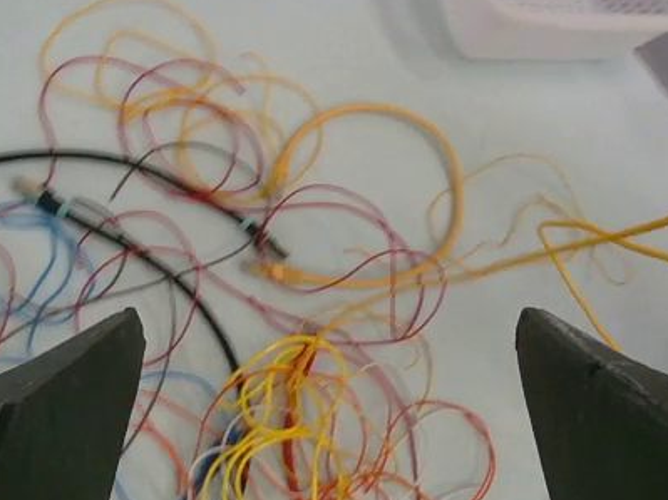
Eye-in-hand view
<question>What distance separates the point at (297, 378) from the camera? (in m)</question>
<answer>0.45 m</answer>
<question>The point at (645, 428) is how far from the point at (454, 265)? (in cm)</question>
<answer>45 cm</answer>
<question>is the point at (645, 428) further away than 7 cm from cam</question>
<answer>Yes</answer>
